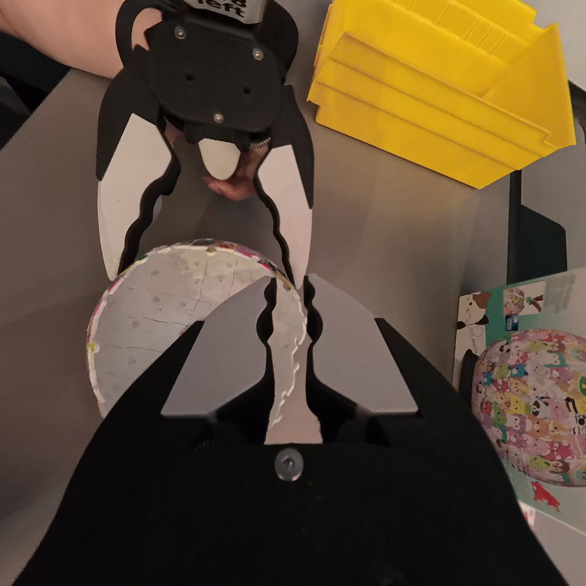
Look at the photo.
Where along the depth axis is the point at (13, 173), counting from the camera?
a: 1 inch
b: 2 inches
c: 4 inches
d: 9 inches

d: 9 inches

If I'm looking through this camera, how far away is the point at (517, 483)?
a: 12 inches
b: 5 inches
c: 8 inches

c: 8 inches

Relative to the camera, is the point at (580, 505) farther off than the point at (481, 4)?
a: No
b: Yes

a: No

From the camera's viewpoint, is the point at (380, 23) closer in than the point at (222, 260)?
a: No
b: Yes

a: No

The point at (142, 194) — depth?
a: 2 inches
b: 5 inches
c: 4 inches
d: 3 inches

b: 5 inches

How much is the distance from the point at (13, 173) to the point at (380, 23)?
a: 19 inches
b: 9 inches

a: 19 inches

